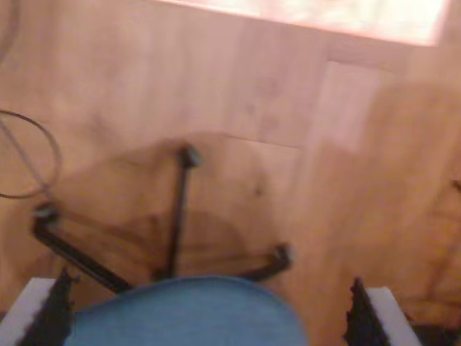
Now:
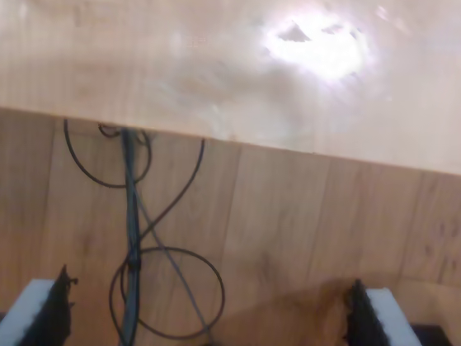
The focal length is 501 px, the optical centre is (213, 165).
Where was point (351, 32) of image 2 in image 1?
out of view
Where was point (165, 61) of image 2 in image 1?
out of view
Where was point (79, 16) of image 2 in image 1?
out of view
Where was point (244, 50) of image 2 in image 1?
out of view
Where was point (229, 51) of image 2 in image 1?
out of view
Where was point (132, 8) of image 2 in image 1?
out of view
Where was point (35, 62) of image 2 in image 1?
out of view
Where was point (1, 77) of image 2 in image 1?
out of view
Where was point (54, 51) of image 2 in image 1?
out of view
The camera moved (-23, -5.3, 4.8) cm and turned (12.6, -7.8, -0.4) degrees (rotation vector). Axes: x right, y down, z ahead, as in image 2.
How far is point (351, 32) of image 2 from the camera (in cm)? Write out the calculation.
Same point in image 1: out of view, so can't triangulate
Depth by eye: about 28.6 cm
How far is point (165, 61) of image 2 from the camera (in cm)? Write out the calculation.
Same point in image 1: out of view, so can't triangulate
Depth by eye: about 28.7 cm
